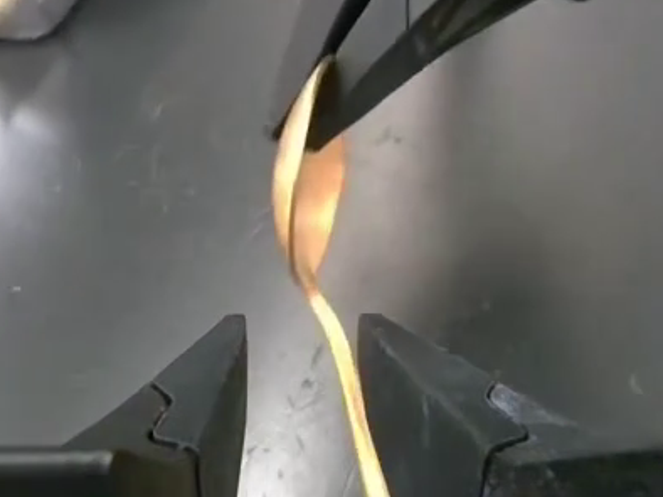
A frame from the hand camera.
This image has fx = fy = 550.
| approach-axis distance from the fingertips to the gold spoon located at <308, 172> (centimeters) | 3 |
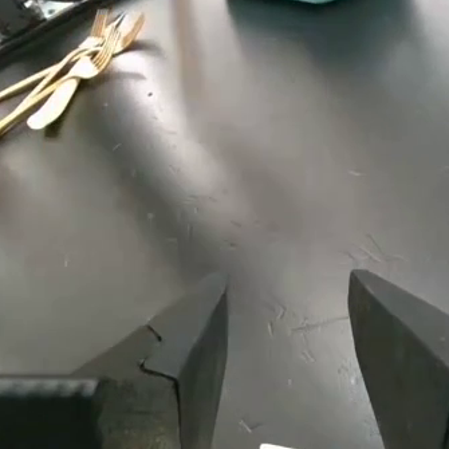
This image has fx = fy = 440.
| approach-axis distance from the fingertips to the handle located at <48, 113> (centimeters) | 32 |
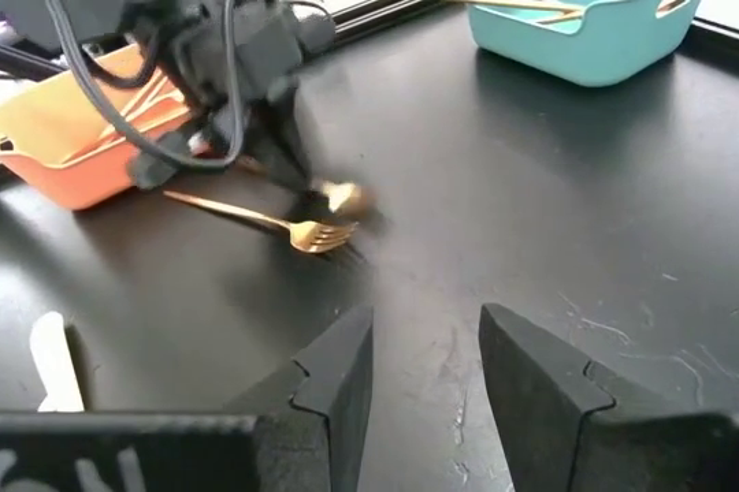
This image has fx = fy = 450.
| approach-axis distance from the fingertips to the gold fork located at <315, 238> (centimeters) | 21 |
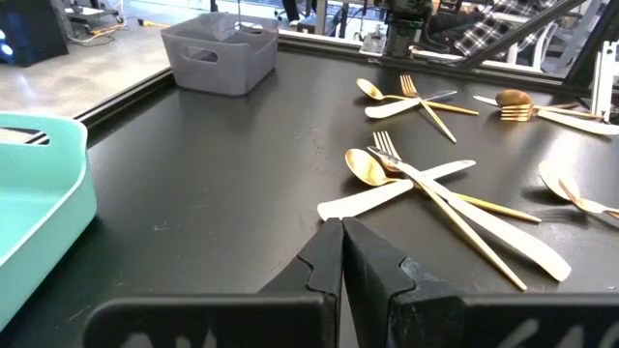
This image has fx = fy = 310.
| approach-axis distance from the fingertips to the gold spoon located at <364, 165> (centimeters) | 23 |
